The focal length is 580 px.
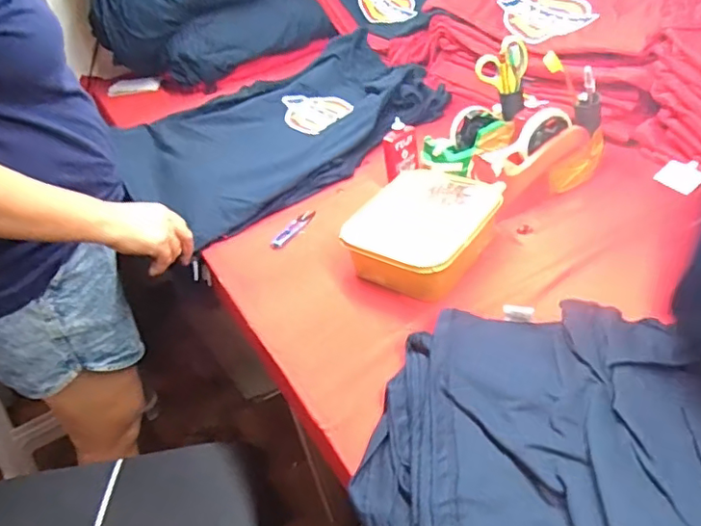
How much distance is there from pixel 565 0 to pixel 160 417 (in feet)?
4.900

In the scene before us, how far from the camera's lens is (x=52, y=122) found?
82.3cm

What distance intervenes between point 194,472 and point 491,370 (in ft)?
1.494

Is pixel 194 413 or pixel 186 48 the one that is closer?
pixel 186 48

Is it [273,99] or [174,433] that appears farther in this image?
[174,433]

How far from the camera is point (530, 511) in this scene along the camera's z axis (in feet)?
1.611

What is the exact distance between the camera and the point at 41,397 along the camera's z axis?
91.7 cm

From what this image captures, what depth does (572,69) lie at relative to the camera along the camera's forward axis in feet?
2.974

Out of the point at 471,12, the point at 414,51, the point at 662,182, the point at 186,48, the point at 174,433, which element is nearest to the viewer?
the point at 662,182

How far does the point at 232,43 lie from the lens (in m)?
1.555

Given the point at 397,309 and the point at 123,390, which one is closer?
the point at 397,309

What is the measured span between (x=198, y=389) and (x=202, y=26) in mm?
1055

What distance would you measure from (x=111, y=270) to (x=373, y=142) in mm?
509

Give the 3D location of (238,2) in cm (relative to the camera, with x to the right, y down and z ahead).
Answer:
(-30.7, -71.2, 158.0)

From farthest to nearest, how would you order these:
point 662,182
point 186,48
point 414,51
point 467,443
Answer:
point 186,48, point 414,51, point 662,182, point 467,443

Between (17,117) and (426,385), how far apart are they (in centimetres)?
63.7

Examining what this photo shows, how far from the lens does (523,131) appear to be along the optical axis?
0.868m

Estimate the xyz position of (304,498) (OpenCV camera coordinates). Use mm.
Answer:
(-114, 587, 1441)

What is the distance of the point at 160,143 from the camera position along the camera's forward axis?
1223mm

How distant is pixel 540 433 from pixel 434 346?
14.6 cm

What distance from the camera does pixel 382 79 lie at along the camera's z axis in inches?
45.17

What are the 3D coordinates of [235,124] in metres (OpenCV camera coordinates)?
(-0.255, -0.306, 1.278)

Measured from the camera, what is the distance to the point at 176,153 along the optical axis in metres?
1.188
